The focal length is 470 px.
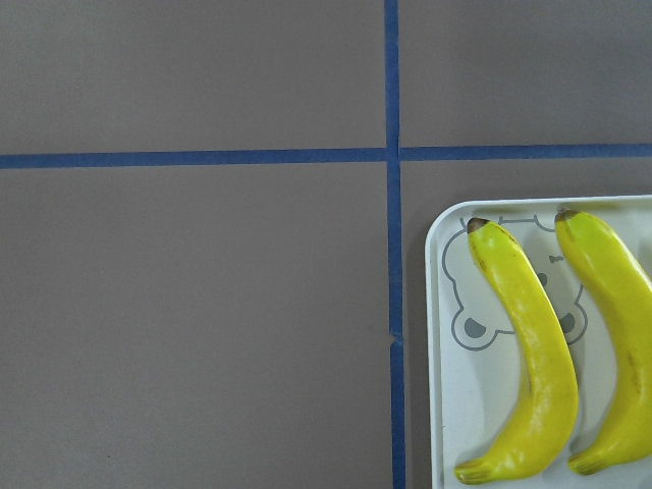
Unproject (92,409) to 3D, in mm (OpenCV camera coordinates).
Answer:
(-172, 119, 347)

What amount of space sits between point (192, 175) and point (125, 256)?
0.248 feet

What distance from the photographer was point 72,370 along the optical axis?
34.5cm

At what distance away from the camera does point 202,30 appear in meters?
0.338

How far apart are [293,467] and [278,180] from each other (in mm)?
213

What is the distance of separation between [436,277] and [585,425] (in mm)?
166

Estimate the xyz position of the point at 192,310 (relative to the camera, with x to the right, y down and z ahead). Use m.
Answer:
(-0.098, 0.046, 0.346)

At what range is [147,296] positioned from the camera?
1.132ft

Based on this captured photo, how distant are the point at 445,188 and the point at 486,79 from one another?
84 millimetres

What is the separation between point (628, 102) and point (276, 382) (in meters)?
0.333

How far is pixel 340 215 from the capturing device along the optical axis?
347 millimetres

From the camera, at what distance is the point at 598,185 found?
35.3 centimetres

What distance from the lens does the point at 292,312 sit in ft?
1.144

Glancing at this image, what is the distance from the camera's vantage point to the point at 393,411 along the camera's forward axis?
0.354m

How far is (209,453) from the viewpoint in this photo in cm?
35.1

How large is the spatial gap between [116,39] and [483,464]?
0.403 m

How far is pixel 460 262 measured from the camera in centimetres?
35.0

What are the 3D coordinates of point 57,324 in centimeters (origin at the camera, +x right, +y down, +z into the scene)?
(-19.5, 5.6, 34.4)
